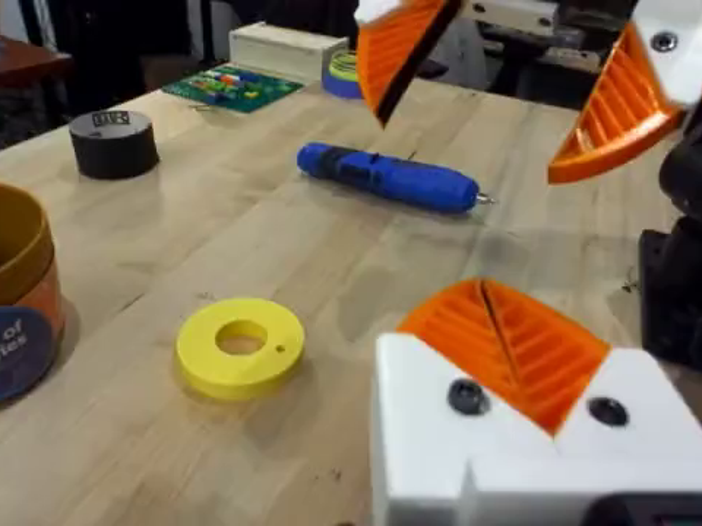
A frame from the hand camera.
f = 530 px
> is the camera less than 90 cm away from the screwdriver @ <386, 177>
yep
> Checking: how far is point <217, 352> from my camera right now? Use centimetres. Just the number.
36.1
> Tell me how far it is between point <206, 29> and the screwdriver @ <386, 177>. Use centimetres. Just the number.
204.2
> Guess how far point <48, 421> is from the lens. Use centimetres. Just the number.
32.4
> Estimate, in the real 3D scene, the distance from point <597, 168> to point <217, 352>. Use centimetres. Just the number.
25.7
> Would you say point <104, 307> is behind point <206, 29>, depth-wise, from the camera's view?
nope
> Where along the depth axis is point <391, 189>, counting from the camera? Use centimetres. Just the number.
57.0
